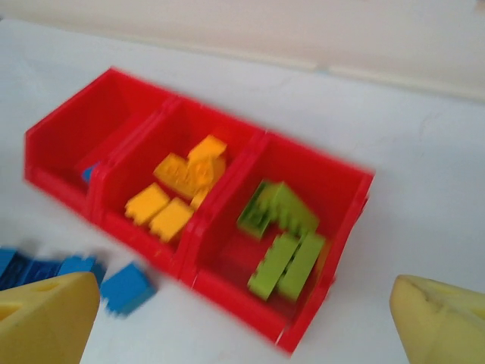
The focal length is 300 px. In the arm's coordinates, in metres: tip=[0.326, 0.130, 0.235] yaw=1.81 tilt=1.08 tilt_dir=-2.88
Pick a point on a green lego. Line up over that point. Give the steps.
Green lego: pixel (261, 283)
Where the gripper would land: (250, 355)
Offset right in the image ≈ 0.012 m
Offset up in the image ≈ 0.056 m
Image right, in the arm's axes = (cos(yaw), sin(yaw)) = (cos(1.81), sin(1.81)) = (-0.237, 0.972)
Image up, in the arm's axes = (-sin(yaw), cos(yaw)) = (-0.972, -0.237)
Move = offset right * image right + offset up * image up = 0.012 * (-0.237, 0.972) + 0.056 * (-0.972, -0.237) = (-0.057, -0.002) m
Target = tip + move = (0.326, 0.130) + (-0.057, -0.002) = (0.269, 0.128) m
Length of the move = sqrt((-0.057)^2 + (-0.002)^2) = 0.057 m
Lined up already (within 0.02 m)? 0.057 >= 0.02, so no
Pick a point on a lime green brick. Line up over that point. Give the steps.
Lime green brick: pixel (285, 208)
Where the gripper would land: (250, 355)
Offset right in the image ≈ 0.036 m
Offset up in the image ≈ 0.127 m
Image right, in the arm's axes = (cos(yaw), sin(yaw)) = (cos(1.81), sin(1.81)) = (-0.237, 0.972)
Image up, in the arm's axes = (-sin(yaw), cos(yaw)) = (-0.972, -0.237)
Move = offset right * image right + offset up * image up = 0.036 * (-0.237, 0.972) + 0.127 * (-0.972, -0.237) = (-0.132, 0.005) m
Target = tip + move = (0.326, 0.130) + (-0.132, 0.005) = (0.194, 0.135) m
Length of the move = sqrt((-0.132)^2 + 0.005^2) = 0.132 m
Lined up already (within 0.02 m)? 0.132 >= 0.02, so no
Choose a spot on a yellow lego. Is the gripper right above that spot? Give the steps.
Yellow lego: pixel (144, 206)
Where the gripper would land: (250, 355)
Offset right in the image ≈ -0.116 m
Offset up in the image ≈ 0.139 m
Image right, in the arm's axes = (cos(yaw), sin(yaw)) = (cos(1.81), sin(1.81)) = (-0.237, 0.972)
Image up, in the arm's axes = (-sin(yaw), cos(yaw)) = (-0.972, -0.237)
Move = offset right * image right + offset up * image up = -0.116 * (-0.237, 0.972) + 0.139 * (-0.972, -0.237) = (-0.108, -0.146) m
Target = tip + move = (0.326, 0.130) + (-0.108, -0.146) = (0.218, -0.016) m
Length of the move = sqrt((-0.108)^2 + (-0.146)^2) = 0.182 m
Lined up (within 0.02 m)? 0.182 >= 0.02, so no
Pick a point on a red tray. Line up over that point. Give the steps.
Red tray: pixel (123, 123)
Where the gripper would land: (250, 355)
Offset right in the image ≈ -0.189 m
Offset up in the image ≈ 0.301 m
Image right, in the arm's axes = (cos(yaw), sin(yaw)) = (cos(1.81), sin(1.81)) = (-0.237, 0.972)
Image up, in the arm's axes = (-sin(yaw), cos(yaw)) = (-0.972, -0.237)
Move = offset right * image right + offset up * image up = -0.189 * (-0.237, 0.972) + 0.301 * (-0.972, -0.237) = (-0.248, -0.255) m
Target = tip + move = (0.326, 0.130) + (-0.248, -0.255) = (0.078, -0.125) m
Length of the move = sqrt((-0.248)^2 + (-0.255)^2) = 0.356 m
Lined up already (within 0.02 m)? 0.356 >= 0.02, so no
